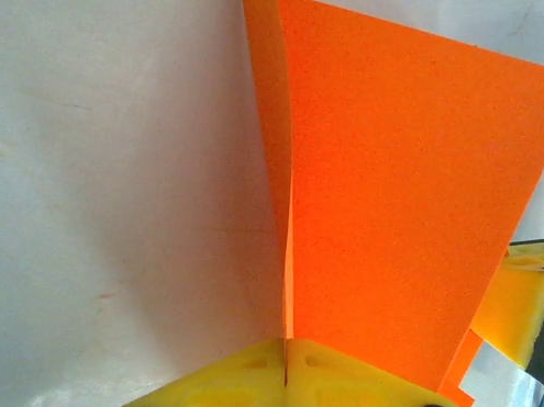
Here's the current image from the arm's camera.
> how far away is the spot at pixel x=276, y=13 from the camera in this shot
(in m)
The camera is 0.093 m from the spot at pixel x=276, y=13.
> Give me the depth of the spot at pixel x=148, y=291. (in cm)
Maybe 10.0 cm.
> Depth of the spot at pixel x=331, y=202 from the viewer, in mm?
Around 112 mm.
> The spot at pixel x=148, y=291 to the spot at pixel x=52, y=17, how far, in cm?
It's about 5.9 cm.
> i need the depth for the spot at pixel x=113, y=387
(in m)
Looks like 0.099 m.
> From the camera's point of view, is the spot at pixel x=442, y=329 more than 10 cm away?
Yes.
